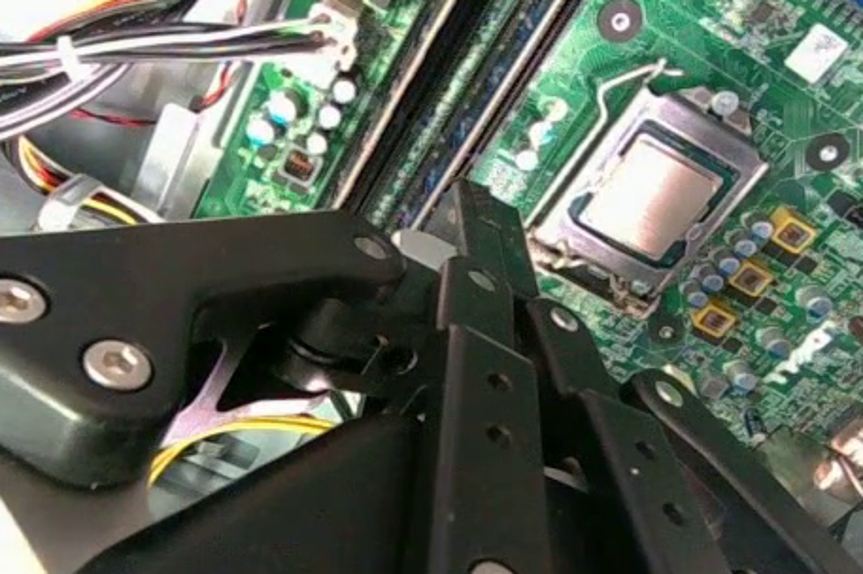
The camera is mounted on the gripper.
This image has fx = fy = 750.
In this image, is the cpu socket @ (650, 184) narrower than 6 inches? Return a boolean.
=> True
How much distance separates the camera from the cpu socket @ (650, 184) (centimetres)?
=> Approximately 21.9 centimetres.
